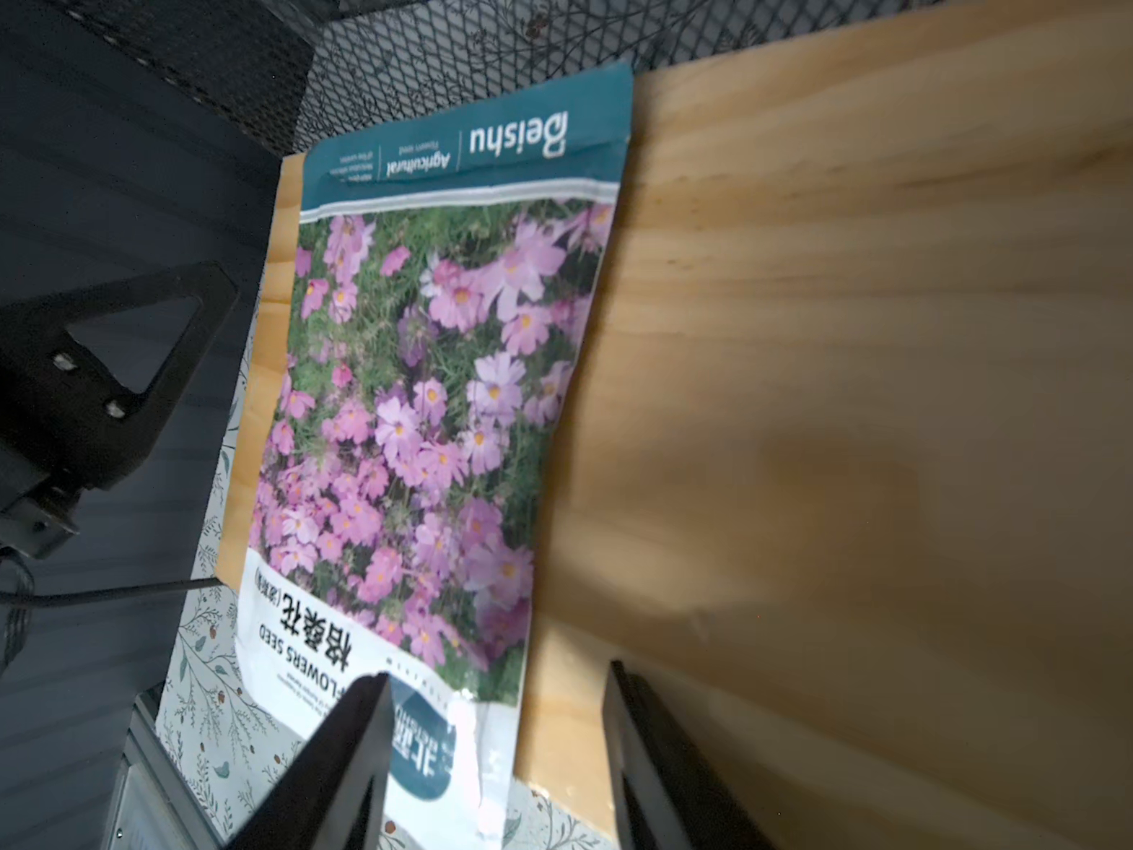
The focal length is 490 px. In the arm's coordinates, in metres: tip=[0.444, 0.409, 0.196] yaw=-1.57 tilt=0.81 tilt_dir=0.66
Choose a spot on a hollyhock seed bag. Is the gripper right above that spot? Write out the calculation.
Hollyhock seed bag: pixel (455, 224)
Spot straight below the gripper: (506, 701)
Error right in the picture: about -0.015 m
Error up in the picture: about 0.098 m
Picture right, in the arm's axes = (cos(yaw), sin(yaw)) = (cos(-1.57), sin(-1.57)) = (0.001, -1.000)
Picture up, in the arm's axes = (-sin(yaw), cos(yaw)) = (1.000, 0.001)
Move = error right * picture right + error up * picture up = -0.015 * (0.001, -1.000) + 0.098 * (1.000, 0.001) = (0.098, 0.015) m
Target = tip + move = (0.444, 0.409) + (0.098, 0.015) = (0.542, 0.424) m
Distance to move = sqrt(0.098^2 + 0.015^2) = 0.099 m
Lined up (within 0.02 m)? 0.099 >= 0.02, so no
